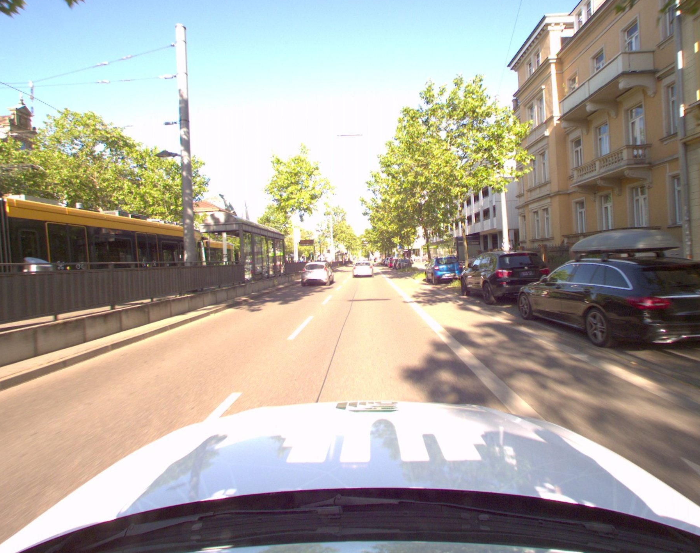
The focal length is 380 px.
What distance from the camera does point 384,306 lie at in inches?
482

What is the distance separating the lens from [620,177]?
19.1 m

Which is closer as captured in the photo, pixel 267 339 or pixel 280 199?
pixel 267 339

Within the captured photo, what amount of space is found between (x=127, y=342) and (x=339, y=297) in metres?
8.63

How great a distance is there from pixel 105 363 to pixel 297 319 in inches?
180

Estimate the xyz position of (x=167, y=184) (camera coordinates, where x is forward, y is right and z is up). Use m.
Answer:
(30.76, -14.67, 7.40)

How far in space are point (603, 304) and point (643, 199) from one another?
55.4ft

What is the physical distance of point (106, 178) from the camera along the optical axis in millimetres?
35792

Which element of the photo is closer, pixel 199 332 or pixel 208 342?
pixel 208 342

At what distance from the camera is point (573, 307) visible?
22.7ft

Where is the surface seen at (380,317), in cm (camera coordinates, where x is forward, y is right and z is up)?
(980, 80, -103)

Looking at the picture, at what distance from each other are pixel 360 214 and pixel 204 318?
61.0ft

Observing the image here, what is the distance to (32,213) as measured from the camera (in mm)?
10459

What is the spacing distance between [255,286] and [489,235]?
42.3m

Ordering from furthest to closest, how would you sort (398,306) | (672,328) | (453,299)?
(453,299) > (398,306) > (672,328)

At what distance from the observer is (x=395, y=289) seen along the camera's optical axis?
1869 cm

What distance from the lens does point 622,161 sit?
17.6m

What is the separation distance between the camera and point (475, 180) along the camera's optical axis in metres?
15.1

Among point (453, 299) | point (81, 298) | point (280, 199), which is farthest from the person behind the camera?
point (280, 199)

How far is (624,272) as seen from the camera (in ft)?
19.1

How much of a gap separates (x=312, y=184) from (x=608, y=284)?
93.3 ft

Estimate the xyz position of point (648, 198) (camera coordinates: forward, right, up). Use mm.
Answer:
(17598, 14395, 3707)

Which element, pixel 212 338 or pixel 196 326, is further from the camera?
pixel 196 326
